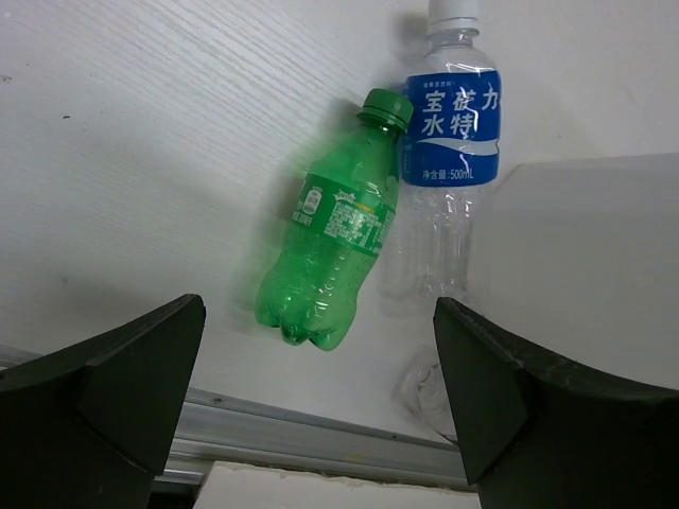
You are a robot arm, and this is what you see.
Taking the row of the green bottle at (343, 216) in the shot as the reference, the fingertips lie below it.
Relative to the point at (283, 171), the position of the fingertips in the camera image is lower.
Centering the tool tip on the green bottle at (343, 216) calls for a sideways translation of 11 mm to the right.
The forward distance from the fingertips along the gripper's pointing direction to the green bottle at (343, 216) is 83 mm.
